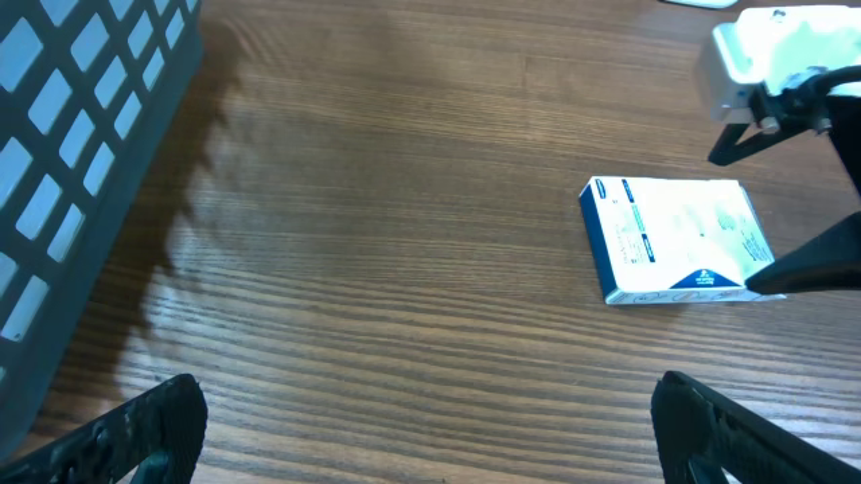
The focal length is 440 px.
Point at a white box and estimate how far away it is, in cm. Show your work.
Pixel: (677, 239)
Edges: (590, 241), (762, 236)
Apparent size = sqrt((762 - 590)**2 + (241 - 236)**2) = 172 px
Real size ~ 10.9 cm
Distance from the camera = focal length * real size / apparent size = 440 * 10.9 / 172 = 27.9 cm
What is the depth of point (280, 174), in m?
0.286
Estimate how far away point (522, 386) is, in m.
0.237
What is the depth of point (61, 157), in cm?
18.2
